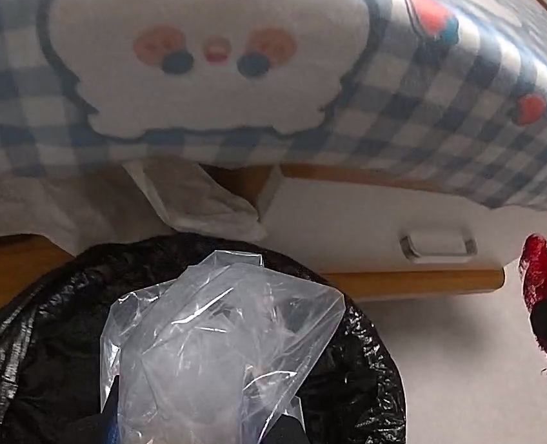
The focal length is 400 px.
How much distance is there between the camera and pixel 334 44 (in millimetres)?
125

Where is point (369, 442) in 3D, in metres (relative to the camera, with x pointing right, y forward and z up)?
(0.076, 0.246, -0.150)

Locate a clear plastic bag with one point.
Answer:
(210, 359)

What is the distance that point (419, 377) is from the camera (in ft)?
1.90

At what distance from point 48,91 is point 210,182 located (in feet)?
0.61

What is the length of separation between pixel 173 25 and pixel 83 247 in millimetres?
216

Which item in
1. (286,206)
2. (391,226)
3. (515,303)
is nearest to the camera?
(286,206)

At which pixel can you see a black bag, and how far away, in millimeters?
[367, 385], 264 millimeters

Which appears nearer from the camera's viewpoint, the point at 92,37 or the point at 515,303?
the point at 92,37

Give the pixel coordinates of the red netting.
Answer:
(542, 275)

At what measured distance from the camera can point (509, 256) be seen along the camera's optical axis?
0.47 m

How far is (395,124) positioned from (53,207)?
0.779ft

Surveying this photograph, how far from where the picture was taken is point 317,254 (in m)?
0.36

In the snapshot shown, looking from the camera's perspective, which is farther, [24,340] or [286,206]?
[286,206]

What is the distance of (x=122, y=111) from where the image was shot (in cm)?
13.1

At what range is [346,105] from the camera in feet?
0.49

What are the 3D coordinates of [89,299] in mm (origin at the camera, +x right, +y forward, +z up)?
(-119, 236, -49)

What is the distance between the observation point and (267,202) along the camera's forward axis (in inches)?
10.93

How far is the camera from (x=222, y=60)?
0.402ft

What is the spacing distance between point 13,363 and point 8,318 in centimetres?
2.8
